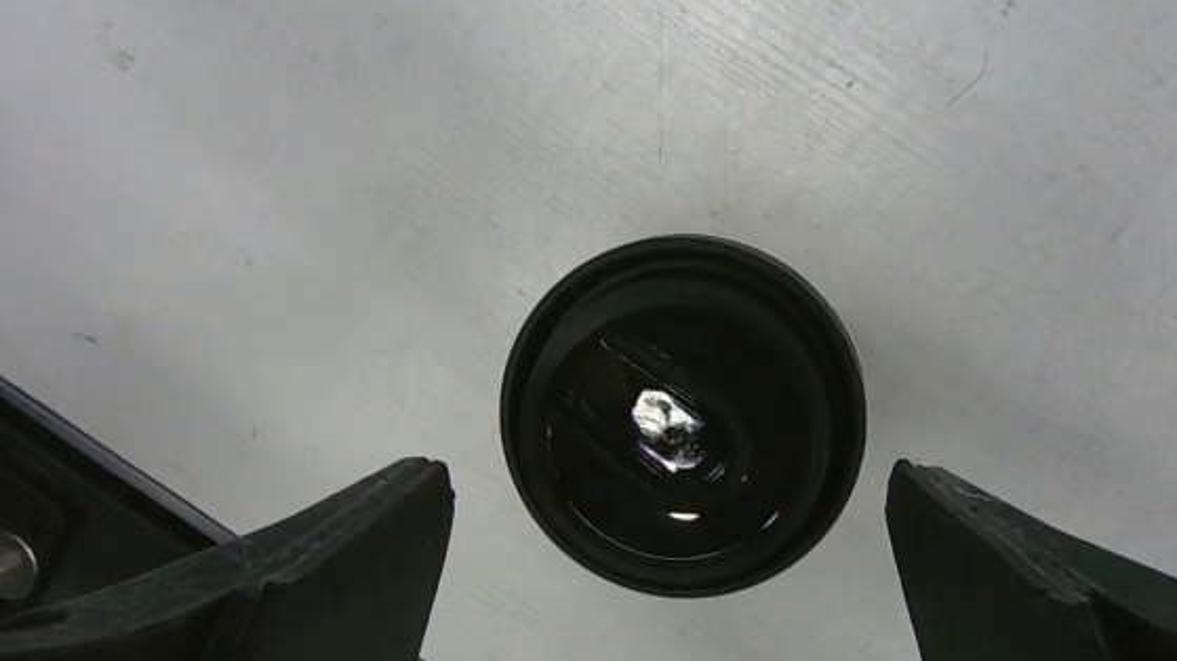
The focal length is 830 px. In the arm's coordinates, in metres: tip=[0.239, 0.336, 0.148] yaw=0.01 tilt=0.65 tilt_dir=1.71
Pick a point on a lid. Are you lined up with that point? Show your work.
Lid: at (685, 413)
Where the gripper would land if lowered vertically: (672, 378)
Gap right in the image ≈ 0.003 m
Gap up in the image ≈ -0.008 m
Image right, in the arm's axes = (cos(yaw), sin(yaw)) = (cos(0.01), sin(0.01)) = (1.000, 0.010)
Image up, in the arm's axes = (-sin(yaw), cos(yaw)) = (-0.010, 1.000)
Move = gap right * image right + gap up * image up = 0.003 * (1.000, 0.010) + (-0.008) * (-0.010, 1.000) = (0.003, -0.008) m
Goal = tip + move = (0.239, 0.336) + (0.003, -0.008) = (0.242, 0.328) m
Distance to move = sqrt(0.003^2 + (-0.008)^2) = 0.009 m
Lined up (within 0.02 m)? 0.009 < 0.02, so yes
